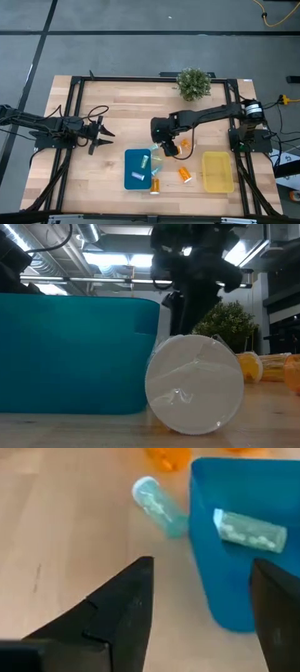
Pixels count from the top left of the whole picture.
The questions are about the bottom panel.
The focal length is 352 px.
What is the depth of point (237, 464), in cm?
28.9
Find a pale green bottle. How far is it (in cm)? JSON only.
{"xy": [248, 528], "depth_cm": 29.6}
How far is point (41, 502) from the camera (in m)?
0.324
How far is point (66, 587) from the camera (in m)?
0.250
